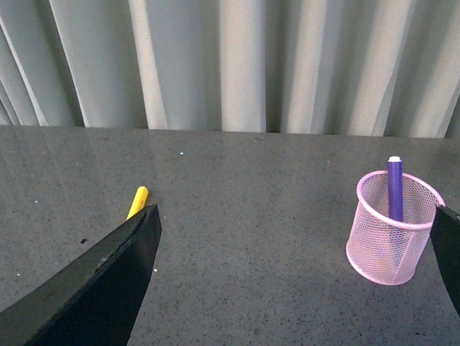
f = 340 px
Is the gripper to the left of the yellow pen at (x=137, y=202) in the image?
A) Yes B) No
B
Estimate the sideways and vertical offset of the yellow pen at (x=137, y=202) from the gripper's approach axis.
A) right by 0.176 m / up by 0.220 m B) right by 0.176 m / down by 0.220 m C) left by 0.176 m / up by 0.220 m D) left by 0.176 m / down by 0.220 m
D
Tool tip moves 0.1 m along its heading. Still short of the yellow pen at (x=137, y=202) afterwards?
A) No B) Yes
B
